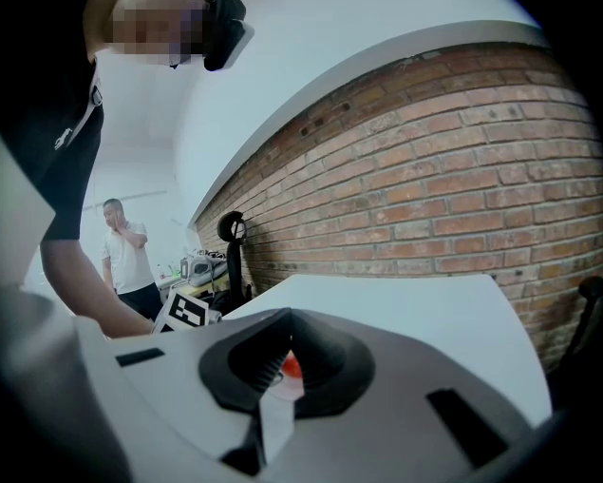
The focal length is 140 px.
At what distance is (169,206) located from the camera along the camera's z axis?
1.69 m

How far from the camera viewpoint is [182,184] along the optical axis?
145.1 centimetres

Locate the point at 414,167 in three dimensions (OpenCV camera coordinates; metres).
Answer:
(0.322, -0.209, 0.320)

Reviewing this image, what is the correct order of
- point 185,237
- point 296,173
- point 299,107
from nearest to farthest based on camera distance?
1. point 299,107
2. point 296,173
3. point 185,237

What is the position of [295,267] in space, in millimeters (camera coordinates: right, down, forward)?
(-29, 133, 725)

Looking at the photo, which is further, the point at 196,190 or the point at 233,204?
the point at 196,190

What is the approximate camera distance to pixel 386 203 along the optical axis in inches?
15.75

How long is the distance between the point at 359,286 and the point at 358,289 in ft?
0.06

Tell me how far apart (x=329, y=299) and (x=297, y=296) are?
12.9 centimetres

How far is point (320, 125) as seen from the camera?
0.45 metres

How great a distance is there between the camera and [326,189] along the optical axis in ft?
1.71

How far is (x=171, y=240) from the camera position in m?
1.67

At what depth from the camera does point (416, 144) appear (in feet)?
0.97

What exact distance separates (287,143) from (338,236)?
0.46 meters

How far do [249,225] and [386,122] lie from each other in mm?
876

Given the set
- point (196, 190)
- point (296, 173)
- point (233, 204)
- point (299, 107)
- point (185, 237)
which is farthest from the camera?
point (185, 237)

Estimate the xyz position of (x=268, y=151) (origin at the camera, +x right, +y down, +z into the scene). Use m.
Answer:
(-0.166, -0.450, 0.641)

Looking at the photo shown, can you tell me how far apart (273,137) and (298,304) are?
0.73m

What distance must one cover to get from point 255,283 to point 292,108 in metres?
1.07

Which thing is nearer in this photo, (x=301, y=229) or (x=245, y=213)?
(x=301, y=229)

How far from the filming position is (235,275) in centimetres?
64.8

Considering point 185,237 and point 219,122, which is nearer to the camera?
point 219,122

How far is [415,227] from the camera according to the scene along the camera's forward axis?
362 mm
